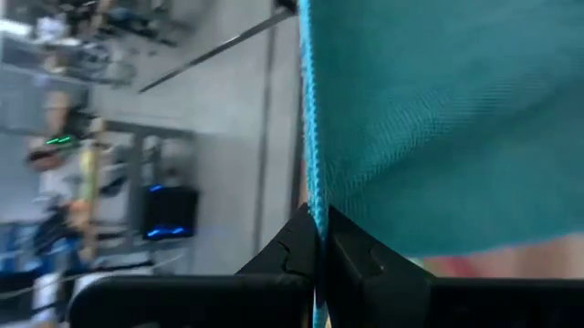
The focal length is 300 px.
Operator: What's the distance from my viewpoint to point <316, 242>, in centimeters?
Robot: Somewhere near 7.8 cm.
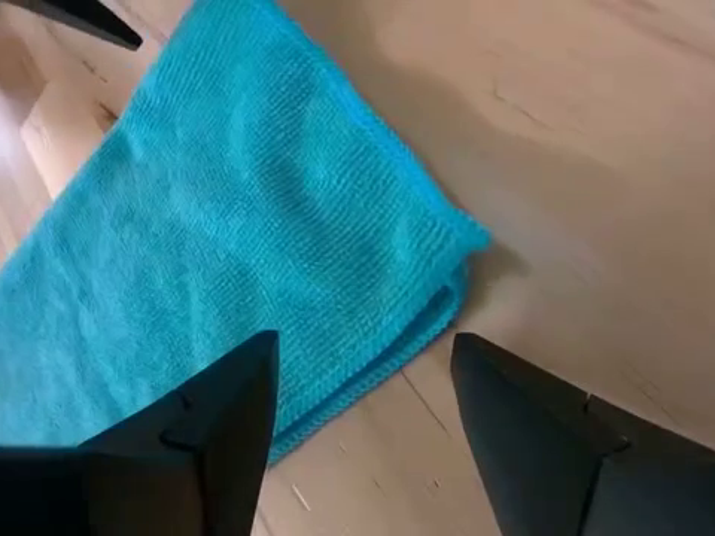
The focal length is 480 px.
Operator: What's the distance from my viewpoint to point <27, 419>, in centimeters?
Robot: Somewhere near 19.4 cm.
